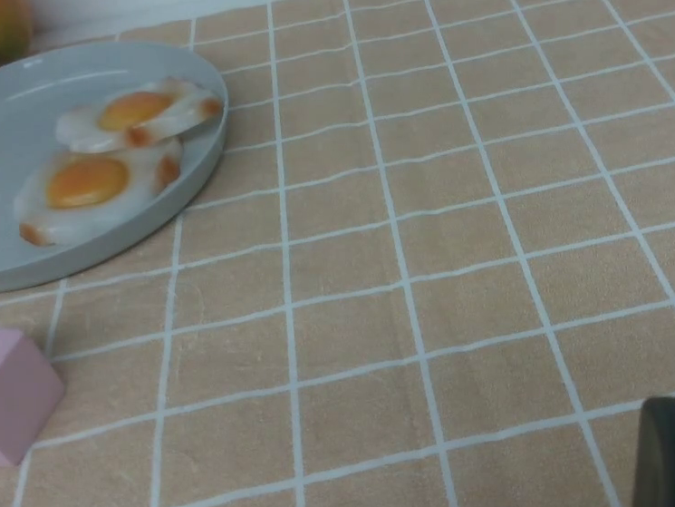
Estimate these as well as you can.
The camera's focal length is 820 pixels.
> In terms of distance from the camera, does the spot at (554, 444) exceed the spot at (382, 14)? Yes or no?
no
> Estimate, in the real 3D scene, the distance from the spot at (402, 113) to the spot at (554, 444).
20.5 centimetres
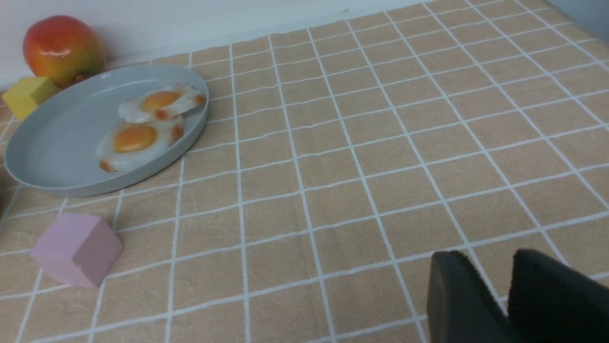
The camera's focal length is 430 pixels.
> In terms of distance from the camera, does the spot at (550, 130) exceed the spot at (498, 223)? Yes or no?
yes
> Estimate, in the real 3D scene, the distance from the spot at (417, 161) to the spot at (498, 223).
7.8 centimetres
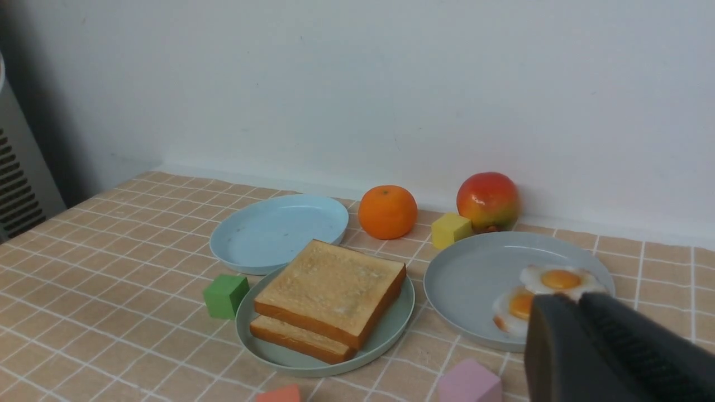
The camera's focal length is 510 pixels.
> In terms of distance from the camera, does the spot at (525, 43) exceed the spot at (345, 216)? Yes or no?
no
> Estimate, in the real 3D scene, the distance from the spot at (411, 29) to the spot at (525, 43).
13.7 centimetres
